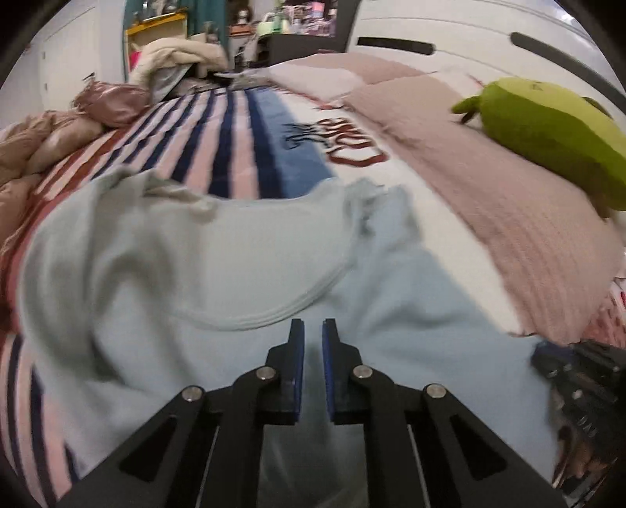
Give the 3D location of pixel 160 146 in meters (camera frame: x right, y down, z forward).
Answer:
(-0.305, -0.238, 0.370)

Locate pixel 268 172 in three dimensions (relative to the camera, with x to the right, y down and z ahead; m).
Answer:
(-0.056, -0.119, 0.289)

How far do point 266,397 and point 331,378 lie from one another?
2.4 cm

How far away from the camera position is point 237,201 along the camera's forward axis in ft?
0.795

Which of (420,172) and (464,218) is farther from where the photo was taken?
(420,172)

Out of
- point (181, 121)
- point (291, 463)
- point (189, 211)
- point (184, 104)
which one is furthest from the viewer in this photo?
point (184, 104)

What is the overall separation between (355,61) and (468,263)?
0.846 m

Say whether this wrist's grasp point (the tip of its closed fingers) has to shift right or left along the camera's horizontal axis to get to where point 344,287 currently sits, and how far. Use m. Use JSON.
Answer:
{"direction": "right", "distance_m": 0.022}

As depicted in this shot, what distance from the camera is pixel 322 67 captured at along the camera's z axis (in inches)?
24.27

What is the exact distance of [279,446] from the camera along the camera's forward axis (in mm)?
97

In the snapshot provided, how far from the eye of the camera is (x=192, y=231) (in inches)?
7.40

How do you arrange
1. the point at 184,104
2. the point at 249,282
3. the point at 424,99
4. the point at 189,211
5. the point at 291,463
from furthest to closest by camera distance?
the point at 184,104, the point at 424,99, the point at 189,211, the point at 249,282, the point at 291,463

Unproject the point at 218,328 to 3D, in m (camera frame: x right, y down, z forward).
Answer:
(-0.061, 0.042, 0.144)

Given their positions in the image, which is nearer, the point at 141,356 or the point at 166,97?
the point at 141,356

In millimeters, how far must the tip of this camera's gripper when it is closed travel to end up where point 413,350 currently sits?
65

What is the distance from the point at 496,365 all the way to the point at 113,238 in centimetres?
27.2

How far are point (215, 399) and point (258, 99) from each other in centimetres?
78.0

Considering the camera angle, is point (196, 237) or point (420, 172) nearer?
point (196, 237)

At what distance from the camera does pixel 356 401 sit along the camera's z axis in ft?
0.219

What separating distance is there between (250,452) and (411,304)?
12.3 cm

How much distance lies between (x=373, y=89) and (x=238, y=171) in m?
0.404

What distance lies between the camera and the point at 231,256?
7.28 inches

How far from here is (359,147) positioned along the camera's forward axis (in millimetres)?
349

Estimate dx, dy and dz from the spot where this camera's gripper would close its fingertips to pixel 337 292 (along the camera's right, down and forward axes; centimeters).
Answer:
(1.7, -1.6, 2.9)

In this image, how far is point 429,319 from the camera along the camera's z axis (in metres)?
0.137

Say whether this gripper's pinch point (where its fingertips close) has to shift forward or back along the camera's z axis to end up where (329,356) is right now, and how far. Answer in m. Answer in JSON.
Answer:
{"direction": "back", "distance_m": 0.041}

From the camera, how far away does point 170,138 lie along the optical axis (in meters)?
0.393
